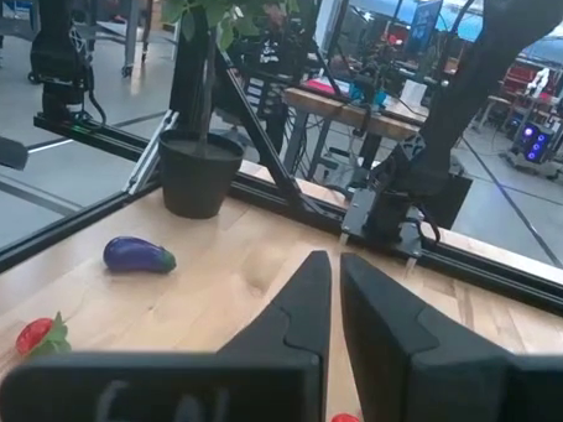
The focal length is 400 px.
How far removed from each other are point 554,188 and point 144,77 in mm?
4800

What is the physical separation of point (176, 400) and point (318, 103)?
187.7 cm

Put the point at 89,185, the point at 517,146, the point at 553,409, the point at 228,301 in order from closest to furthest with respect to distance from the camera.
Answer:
the point at 553,409, the point at 228,301, the point at 89,185, the point at 517,146

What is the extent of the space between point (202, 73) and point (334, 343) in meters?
0.398

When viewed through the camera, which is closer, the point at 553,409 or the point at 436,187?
the point at 553,409

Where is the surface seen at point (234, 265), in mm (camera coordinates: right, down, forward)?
(-57, 66, 494)

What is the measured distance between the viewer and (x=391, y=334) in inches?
2.47

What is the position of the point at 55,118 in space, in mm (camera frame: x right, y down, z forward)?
(-398, -164, 709)

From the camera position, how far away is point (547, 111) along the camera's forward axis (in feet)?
15.281

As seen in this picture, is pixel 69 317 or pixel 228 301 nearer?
pixel 69 317

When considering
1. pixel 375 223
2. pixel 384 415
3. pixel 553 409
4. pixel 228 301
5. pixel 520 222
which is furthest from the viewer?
pixel 520 222

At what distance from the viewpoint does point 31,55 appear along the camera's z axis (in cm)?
66.0

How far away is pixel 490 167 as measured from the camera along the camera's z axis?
4.893 meters

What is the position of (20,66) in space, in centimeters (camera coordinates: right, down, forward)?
(-267.7, -148.7, 412.4)

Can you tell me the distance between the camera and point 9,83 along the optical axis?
3.521 metres

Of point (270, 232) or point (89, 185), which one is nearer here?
point (270, 232)

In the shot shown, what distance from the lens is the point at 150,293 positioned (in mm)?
412

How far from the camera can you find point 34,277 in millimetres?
392

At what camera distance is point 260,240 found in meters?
0.565

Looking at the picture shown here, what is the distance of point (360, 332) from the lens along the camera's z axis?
0.265 ft

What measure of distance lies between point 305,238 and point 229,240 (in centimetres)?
11.9

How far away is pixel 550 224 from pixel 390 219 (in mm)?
3848

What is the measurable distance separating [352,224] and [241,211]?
6.82 inches
